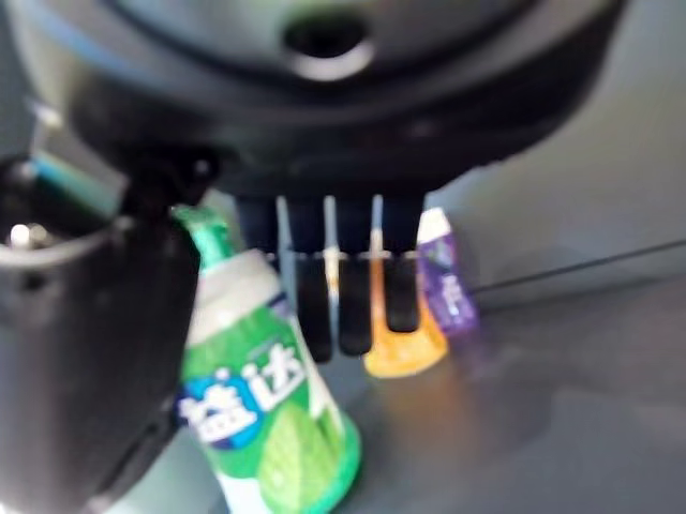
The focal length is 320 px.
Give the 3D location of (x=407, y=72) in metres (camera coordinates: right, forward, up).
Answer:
(0.010, 0.048, 0.029)

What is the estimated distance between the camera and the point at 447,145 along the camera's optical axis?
0.198 ft

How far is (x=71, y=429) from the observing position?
0.062 metres

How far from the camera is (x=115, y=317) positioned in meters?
0.062

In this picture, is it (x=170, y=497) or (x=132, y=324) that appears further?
(x=170, y=497)

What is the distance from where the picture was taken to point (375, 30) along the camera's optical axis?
4.3cm

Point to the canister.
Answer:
[268, 406]

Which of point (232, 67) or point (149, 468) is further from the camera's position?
point (149, 468)

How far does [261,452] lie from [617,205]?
0.310m

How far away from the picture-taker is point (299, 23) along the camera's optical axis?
42 millimetres

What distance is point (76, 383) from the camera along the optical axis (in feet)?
0.197

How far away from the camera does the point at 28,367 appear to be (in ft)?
0.185

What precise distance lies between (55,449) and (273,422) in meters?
0.061

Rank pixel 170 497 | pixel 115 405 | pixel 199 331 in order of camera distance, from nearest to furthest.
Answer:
pixel 115 405
pixel 199 331
pixel 170 497

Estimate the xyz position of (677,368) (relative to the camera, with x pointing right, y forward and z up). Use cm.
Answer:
(14.2, 13.5, -4.3)

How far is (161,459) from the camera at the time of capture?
11.09 inches

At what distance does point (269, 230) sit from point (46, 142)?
0.071 metres
